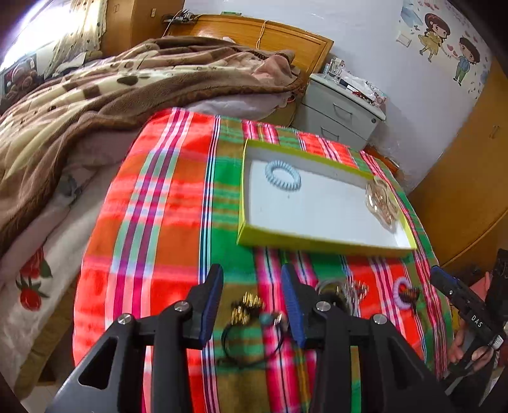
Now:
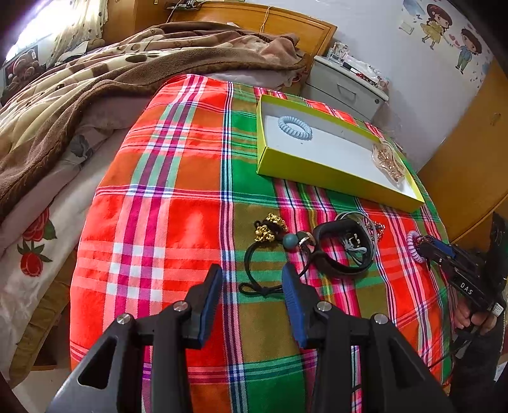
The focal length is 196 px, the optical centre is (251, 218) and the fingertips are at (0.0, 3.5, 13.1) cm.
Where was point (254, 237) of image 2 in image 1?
[230, 317]
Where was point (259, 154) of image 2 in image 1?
[239, 222]
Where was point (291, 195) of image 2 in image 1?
[271, 266]
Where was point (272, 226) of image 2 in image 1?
[248, 307]
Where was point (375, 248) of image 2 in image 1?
[355, 311]
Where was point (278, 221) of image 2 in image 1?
[253, 303]
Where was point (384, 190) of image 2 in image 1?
[372, 248]
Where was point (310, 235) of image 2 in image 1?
[284, 317]
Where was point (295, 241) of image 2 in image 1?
[270, 320]
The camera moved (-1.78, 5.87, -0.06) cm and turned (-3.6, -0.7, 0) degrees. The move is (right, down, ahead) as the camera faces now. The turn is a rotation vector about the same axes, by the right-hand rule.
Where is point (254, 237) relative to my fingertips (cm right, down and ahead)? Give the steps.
Same point in image 1: (230, 317)
Lens distortion: too large to triangulate
Depth by eye ≈ 15.7 cm
Right of the camera = (x − centre x) × depth / focal length = (254 − 251) × 15.7 / 196 = 0.2 cm
Down from the camera = (y − centre y) × depth / focal length = (237 − 218) × 15.7 / 196 = 1.5 cm
From the fingertips = (right, down, depth) − fingertips = (0.2, 1.5, 15.7) − (0.0, 3.5, 13.1) = (0.2, -2.0, 2.6) cm
Between the fingers? no
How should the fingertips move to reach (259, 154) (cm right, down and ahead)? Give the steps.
Same point in image 1: (239, 222)
Lens distortion: small
Corrected for the turn = (239, 222) rotated by (3.6, 0.7, 0) degrees = (241, 210)
Disparity in y = 210 − 154 = 56 px
Pixels from centre = 210 − 218 = -8 px
Depth = (focal length × move down − pixels from centre × move ahead) / disparity = (196 × 5.87 − (-8) × (-0.06)) / 56 = (1150.52 − 0.48) / 56 = 1150.04 / 56 = 20.5 cm
Right of the camera ≈ 0.9 cm
Down from the camera ≈ -6.9 cm
From the fingertips = (right, down, depth) − fingertips = (0.9, -6.9, 20.5) − (0.0, 3.5, 13.1) = (0.9, -10.4, 7.4) cm
Between the fingers? no
